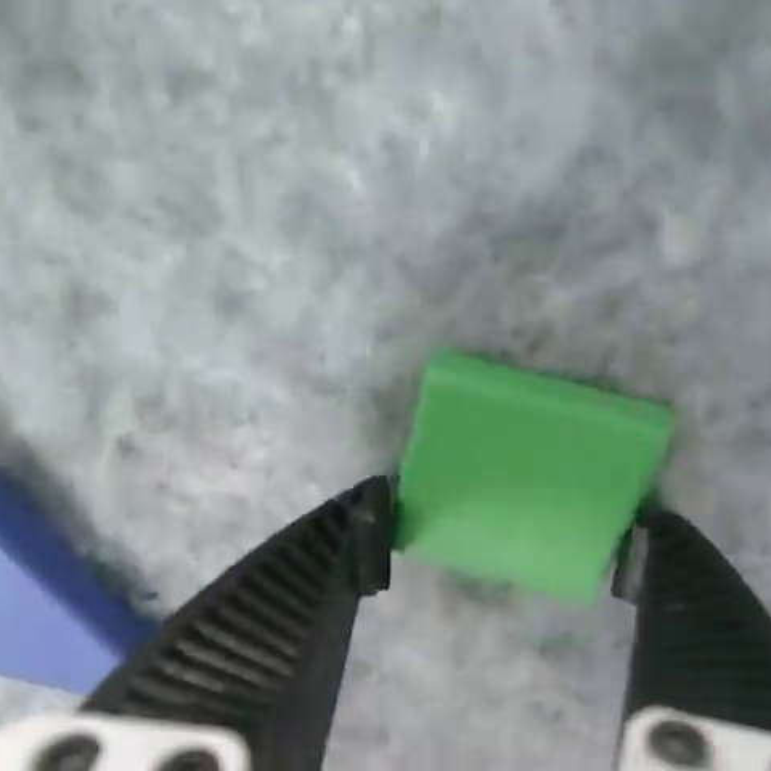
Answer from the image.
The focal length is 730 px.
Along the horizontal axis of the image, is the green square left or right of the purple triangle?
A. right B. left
A

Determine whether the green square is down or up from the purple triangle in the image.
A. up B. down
A

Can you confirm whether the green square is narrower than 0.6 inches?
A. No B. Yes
A

